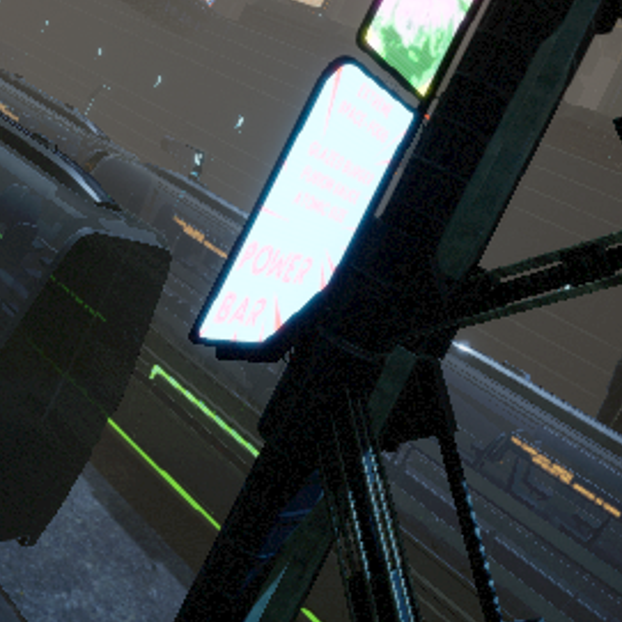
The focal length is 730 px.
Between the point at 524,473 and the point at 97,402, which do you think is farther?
the point at 524,473

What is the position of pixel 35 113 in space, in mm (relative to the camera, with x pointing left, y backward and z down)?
(17879, -44732, -12665)

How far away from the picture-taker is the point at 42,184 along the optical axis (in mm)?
12167

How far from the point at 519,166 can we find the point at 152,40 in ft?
132

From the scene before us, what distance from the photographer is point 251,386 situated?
17377mm

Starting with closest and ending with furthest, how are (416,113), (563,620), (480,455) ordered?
(416,113), (563,620), (480,455)

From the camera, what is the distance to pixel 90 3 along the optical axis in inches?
1693

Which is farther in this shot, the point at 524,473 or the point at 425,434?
the point at 524,473

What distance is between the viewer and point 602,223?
95.1ft

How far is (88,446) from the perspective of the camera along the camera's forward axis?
11378mm

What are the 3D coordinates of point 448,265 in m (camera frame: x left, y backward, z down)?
(-0.82, -4.57, -0.31)

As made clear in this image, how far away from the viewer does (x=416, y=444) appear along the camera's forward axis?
13.7m

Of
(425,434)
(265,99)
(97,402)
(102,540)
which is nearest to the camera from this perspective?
(425,434)

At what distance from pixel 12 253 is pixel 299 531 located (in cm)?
716

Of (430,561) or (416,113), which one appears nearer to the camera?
(416,113)

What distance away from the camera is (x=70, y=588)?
42.4 feet

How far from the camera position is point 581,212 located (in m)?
29.3

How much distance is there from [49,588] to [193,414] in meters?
4.14

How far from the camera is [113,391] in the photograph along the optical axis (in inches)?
440

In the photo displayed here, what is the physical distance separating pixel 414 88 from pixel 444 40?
0.96ft

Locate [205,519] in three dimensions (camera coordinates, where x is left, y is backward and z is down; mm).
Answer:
(2317, -16746, 4224)

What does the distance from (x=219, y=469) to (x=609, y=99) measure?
105 feet

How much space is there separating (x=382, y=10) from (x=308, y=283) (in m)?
1.32
